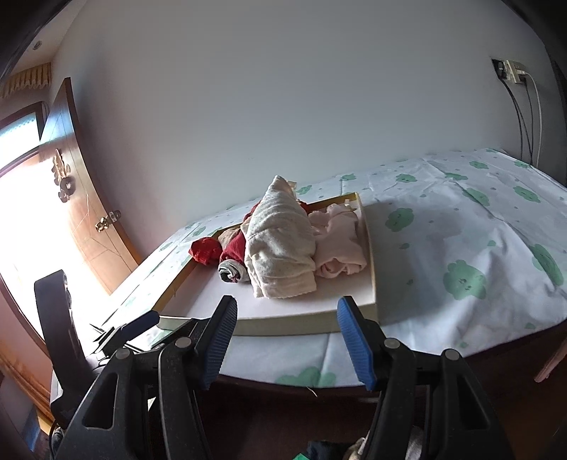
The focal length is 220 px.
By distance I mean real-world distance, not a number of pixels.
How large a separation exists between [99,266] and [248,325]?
132.5 cm

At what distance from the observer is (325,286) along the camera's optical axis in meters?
0.231

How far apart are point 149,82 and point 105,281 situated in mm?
1156

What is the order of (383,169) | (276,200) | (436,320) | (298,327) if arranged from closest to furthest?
(436,320) → (298,327) → (276,200) → (383,169)

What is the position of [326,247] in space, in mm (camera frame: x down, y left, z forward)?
(4, -45, 237)

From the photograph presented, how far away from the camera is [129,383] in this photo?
0.154 ft

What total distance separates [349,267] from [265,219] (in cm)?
10.3

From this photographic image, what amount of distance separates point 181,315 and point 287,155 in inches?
20.17

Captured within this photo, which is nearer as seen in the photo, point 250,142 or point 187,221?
point 250,142

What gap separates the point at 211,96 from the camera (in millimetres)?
543

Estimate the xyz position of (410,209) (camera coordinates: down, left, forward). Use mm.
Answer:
(-54, -197, 299)

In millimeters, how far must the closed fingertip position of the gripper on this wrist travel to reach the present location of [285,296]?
93

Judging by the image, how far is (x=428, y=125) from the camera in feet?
1.454

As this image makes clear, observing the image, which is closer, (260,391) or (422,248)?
(260,391)

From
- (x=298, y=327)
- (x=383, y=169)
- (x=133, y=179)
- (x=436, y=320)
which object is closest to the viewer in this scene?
(x=436, y=320)

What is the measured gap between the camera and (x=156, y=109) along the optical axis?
0.593m

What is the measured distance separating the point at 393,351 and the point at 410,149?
0.614 meters

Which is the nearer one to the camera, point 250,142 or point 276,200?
point 276,200

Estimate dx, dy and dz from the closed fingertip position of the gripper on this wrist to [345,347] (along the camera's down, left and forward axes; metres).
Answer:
(0.049, -0.048, 0.030)

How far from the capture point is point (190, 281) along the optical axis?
1.143 ft

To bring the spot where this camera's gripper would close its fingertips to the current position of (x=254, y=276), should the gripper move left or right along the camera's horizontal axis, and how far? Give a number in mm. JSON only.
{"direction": "left", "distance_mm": 34}

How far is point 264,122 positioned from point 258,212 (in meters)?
0.450

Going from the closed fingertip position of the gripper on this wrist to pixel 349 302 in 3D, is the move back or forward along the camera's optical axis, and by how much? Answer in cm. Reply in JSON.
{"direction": "back", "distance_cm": 2.7}

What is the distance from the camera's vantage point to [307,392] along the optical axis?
0.138 meters

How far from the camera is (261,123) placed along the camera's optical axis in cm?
56.6

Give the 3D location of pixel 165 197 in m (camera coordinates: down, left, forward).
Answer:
(-0.189, 0.496, 0.790)

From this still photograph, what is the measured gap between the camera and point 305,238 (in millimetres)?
232
